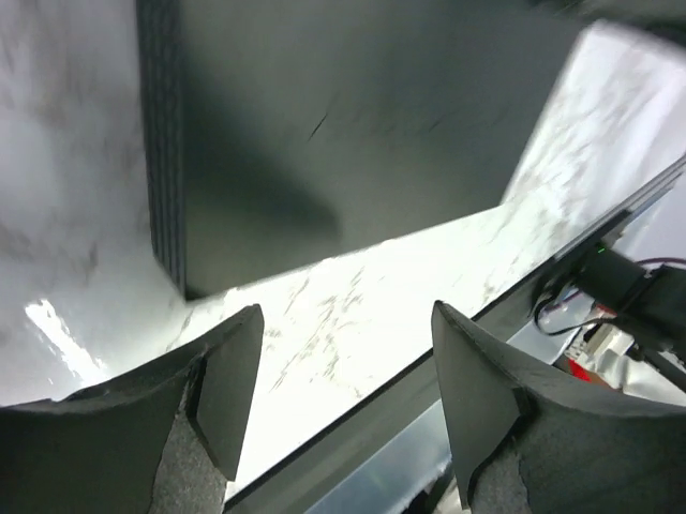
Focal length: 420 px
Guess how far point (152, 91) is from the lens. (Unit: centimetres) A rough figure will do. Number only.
9

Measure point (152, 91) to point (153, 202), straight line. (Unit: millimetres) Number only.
31

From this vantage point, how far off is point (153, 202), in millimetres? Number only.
113

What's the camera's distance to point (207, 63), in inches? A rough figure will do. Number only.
3

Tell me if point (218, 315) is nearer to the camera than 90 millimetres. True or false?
false

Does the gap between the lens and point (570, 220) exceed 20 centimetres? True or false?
true

